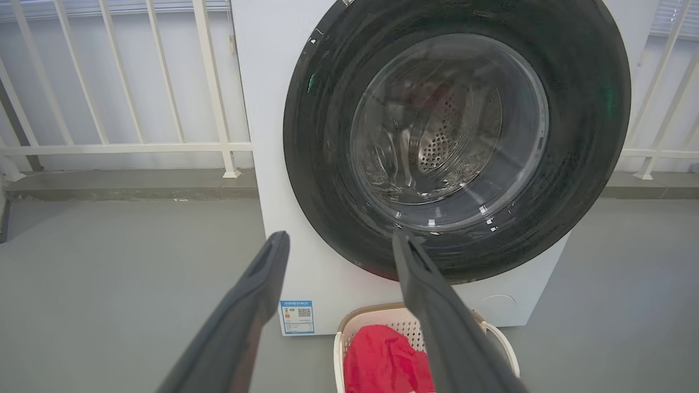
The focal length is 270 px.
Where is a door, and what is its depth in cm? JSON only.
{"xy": [322, 163], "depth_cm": 39.8}
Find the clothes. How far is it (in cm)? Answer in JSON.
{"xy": [383, 360], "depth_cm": 44.1}
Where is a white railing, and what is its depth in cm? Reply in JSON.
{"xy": [126, 147], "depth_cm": 111.4}
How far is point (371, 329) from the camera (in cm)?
48.3
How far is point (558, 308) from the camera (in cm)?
66.8
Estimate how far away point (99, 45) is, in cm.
95.0
